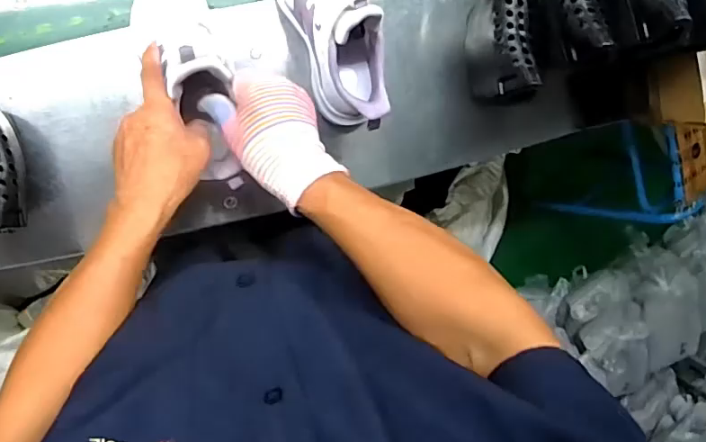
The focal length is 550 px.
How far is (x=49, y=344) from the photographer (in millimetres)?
338

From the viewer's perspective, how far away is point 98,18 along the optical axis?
0.535m

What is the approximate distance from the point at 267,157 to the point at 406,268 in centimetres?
15.6

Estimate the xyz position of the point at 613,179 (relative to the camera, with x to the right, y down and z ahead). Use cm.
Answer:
(87.2, -10.1, 167.1)

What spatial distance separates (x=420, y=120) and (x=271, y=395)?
0.439 metres

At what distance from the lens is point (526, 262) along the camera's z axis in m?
1.776

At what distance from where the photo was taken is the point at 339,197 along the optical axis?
441 millimetres

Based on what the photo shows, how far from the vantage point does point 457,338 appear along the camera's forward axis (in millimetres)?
389

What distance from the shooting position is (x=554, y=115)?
73.3cm

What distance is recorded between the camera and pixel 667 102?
773 mm

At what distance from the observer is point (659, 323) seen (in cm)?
151.9

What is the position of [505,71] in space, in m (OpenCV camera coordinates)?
(0.171, -0.152, 0.568)

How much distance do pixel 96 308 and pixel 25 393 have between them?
8.2 cm

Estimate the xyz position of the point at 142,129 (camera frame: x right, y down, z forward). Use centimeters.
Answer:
(-17.6, -7.7, 43.5)

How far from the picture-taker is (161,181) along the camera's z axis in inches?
16.65
